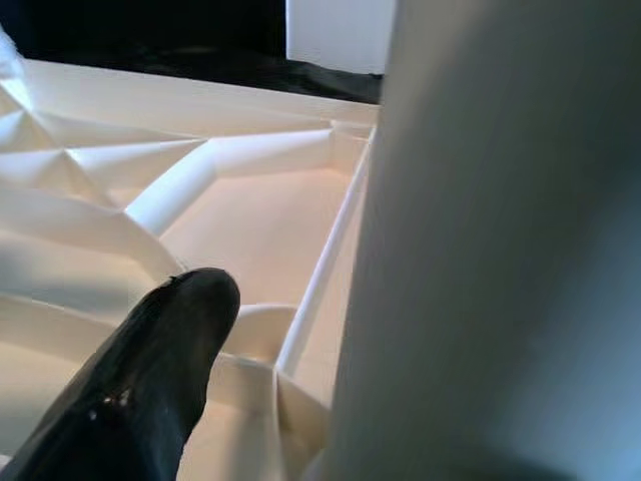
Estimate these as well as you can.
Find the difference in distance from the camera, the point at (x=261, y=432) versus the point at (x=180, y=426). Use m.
0.050 metres
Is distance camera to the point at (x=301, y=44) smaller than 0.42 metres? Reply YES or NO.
NO
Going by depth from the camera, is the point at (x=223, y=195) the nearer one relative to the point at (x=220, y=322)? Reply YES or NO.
NO
